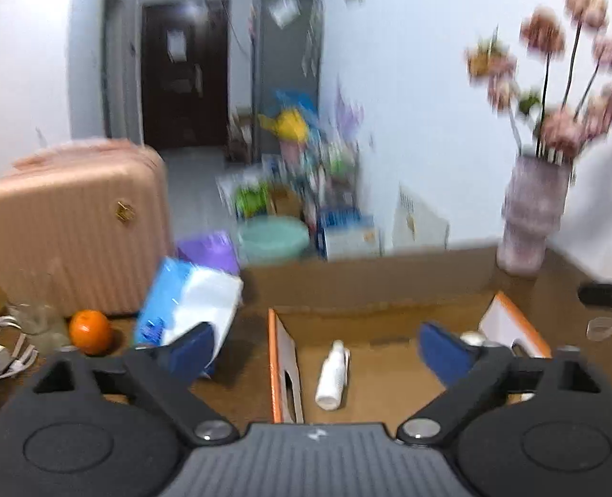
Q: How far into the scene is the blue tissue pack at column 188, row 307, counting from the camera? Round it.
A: Estimated at 42 cm.
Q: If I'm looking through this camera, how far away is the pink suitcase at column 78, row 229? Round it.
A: The depth is 42 cm.
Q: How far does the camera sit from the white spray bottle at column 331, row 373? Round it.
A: Its depth is about 40 cm.
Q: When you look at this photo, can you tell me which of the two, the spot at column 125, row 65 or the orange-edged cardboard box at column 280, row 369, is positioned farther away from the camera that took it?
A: The spot at column 125, row 65, by depth.
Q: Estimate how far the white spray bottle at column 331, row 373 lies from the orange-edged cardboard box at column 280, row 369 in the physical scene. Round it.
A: They're about 7 cm apart.
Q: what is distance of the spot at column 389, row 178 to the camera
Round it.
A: Estimated at 176 cm.
